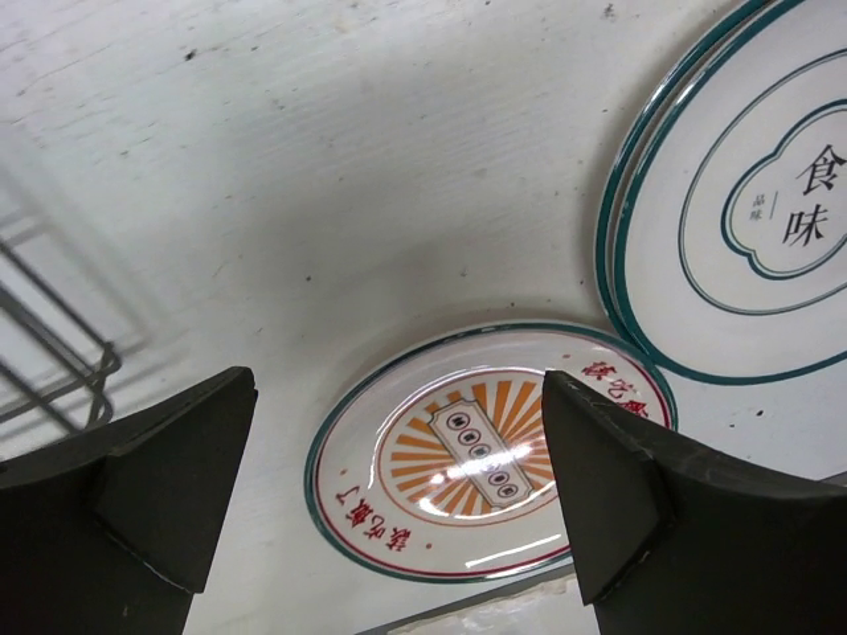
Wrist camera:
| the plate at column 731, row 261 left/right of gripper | right |
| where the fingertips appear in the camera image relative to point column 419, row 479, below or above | above |
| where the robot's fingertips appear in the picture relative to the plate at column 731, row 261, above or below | below |
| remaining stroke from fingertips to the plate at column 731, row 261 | 100 millimeters |
